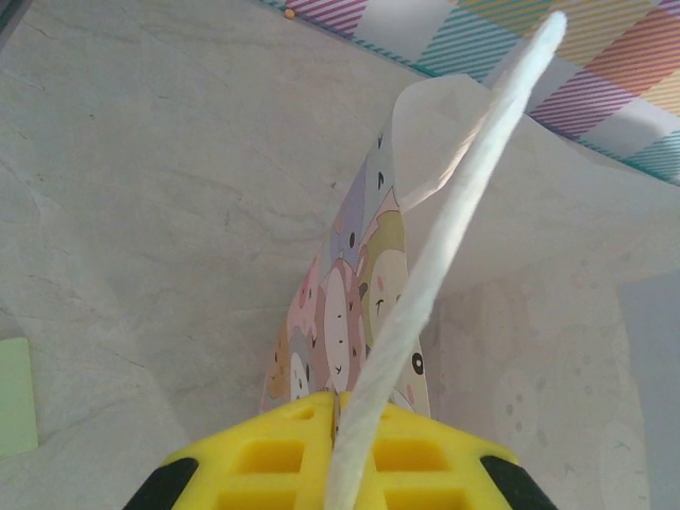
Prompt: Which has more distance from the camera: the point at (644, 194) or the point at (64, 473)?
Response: The point at (64, 473) is more distant.

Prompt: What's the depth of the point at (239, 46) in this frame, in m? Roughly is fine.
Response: It's 0.44 m away.

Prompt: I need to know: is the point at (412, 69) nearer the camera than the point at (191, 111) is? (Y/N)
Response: N

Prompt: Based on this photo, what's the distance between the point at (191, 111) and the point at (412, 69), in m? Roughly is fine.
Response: Close to 0.28 m.

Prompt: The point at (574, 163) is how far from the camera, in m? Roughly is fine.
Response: The depth is 0.17 m.

